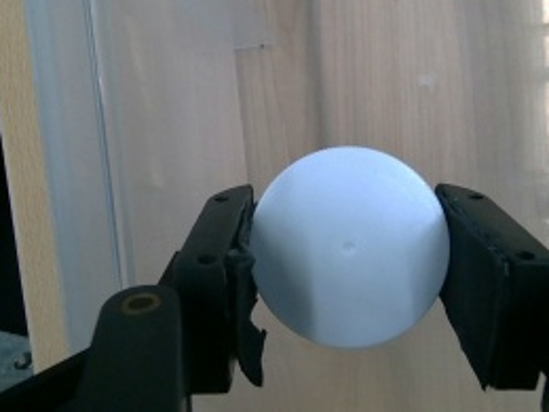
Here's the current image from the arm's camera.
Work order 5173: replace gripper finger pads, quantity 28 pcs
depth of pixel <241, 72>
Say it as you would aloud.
seventeen centimetres
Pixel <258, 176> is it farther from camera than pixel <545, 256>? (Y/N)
Y
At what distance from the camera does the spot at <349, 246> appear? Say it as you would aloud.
nine centimetres
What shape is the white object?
Round
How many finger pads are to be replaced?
28 pcs
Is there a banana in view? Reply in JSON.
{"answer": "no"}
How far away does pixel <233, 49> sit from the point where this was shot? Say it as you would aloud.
seventeen centimetres
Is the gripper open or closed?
Closed around an object
